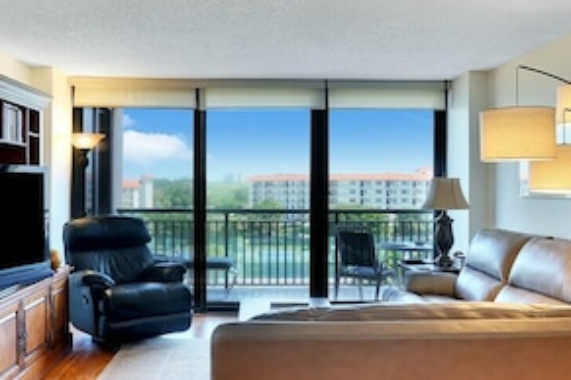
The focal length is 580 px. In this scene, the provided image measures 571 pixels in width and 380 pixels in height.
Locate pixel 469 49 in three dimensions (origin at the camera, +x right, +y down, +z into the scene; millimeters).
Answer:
(1433, -1087, 4512)

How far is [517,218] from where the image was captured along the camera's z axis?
16.1 ft

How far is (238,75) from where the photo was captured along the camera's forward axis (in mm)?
5483

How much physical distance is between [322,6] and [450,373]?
244 centimetres

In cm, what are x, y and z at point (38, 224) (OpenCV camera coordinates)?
(-180, 25, 419)

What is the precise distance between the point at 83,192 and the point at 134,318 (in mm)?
1674

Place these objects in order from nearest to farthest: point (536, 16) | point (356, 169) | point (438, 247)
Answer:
1. point (536, 16)
2. point (438, 247)
3. point (356, 169)

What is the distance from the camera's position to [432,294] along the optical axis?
4.54m

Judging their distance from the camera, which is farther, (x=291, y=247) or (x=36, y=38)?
(x=291, y=247)

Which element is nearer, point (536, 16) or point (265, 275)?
point (536, 16)

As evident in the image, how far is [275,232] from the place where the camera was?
21.3ft

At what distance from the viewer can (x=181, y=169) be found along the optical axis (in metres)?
5.97

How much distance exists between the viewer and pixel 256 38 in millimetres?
4148

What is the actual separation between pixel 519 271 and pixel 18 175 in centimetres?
346

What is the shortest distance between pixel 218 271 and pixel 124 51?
2750 millimetres

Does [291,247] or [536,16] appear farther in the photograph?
[291,247]

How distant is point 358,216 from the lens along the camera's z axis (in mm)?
6348

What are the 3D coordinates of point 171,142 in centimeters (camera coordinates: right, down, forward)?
(-119, -50, 604)

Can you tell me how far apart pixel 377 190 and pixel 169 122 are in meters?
2.34

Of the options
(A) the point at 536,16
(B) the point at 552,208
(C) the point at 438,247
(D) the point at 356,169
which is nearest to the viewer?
(A) the point at 536,16

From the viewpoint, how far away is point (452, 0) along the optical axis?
3321 millimetres

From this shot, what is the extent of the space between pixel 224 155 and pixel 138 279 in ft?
5.20

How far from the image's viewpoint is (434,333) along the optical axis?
159 cm
